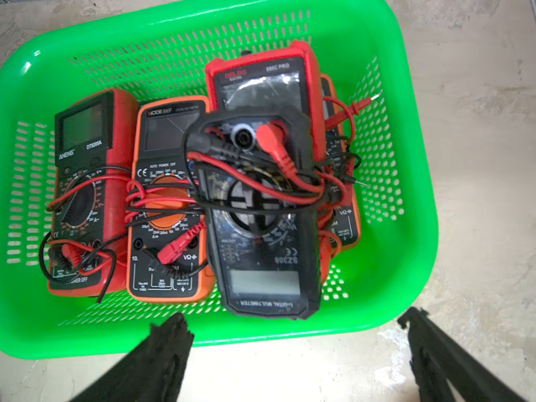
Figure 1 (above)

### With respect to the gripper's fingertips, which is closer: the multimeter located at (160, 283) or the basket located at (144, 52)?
the multimeter

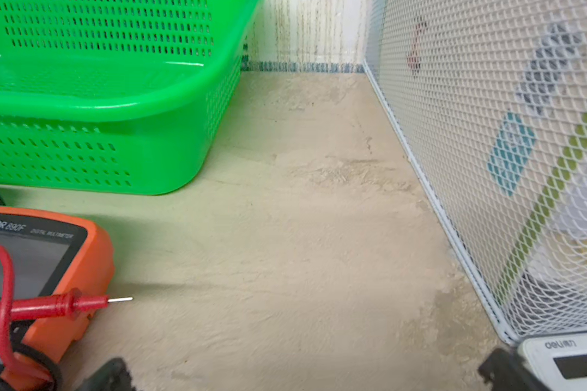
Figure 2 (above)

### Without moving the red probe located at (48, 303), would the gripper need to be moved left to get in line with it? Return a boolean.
true

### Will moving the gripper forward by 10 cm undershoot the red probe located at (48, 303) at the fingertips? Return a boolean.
false

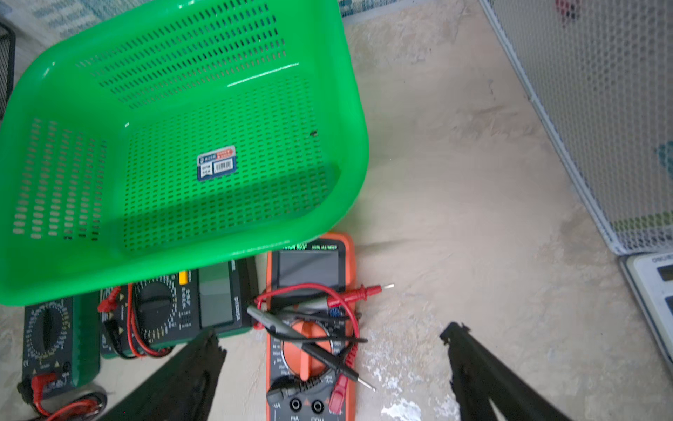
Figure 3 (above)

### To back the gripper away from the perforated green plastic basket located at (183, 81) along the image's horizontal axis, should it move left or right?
right

